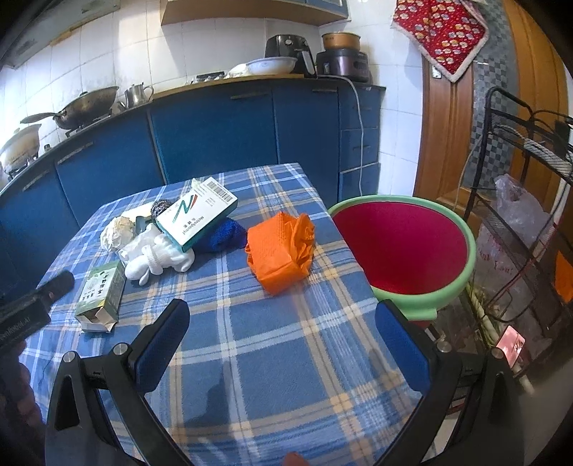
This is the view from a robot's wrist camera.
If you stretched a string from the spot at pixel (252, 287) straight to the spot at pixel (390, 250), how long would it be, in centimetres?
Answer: Around 33.2 centimeters
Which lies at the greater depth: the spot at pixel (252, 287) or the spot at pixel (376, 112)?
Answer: The spot at pixel (376, 112)
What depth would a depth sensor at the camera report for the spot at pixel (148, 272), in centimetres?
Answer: Around 21.1 centimeters
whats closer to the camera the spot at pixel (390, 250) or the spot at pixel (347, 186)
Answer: The spot at pixel (390, 250)
